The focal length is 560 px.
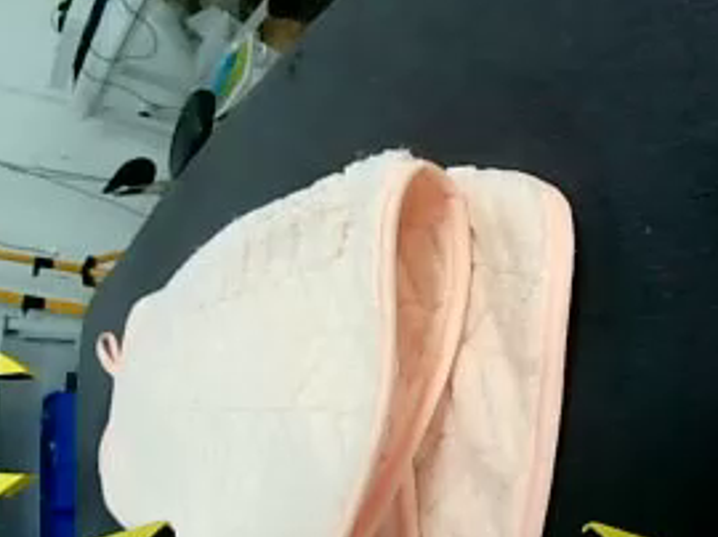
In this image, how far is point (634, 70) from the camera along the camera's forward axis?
0.456 ft

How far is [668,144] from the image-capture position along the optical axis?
0.417 ft

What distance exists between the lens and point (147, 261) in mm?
535

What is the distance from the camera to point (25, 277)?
6.993 ft

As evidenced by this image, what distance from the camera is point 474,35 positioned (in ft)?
0.653

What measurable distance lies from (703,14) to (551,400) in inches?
4.56

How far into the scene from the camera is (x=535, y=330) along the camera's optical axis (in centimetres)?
14.2

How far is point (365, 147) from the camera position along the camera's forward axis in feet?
0.800

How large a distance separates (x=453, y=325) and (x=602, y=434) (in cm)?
5.0

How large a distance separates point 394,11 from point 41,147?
8.466ft

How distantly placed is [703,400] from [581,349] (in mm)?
38

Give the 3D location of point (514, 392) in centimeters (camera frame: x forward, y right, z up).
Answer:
(14.2, 4.1, -3.2)

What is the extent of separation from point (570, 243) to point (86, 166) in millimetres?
2672

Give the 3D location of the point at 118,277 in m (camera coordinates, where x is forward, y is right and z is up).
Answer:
(0.648, -0.296, -0.005)

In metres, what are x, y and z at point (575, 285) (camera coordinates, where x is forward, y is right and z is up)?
(0.144, 0.058, -0.004)

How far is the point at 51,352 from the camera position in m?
2.178

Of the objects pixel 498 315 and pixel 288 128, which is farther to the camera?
pixel 288 128

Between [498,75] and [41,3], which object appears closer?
[498,75]

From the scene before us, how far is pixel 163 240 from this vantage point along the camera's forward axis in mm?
503

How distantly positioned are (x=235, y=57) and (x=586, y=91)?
223.5 cm

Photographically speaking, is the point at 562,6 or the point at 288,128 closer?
the point at 562,6

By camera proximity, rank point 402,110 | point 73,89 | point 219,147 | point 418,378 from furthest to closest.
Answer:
point 73,89 > point 219,147 > point 402,110 > point 418,378

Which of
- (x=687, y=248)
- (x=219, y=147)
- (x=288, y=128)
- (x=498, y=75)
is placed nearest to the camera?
(x=687, y=248)
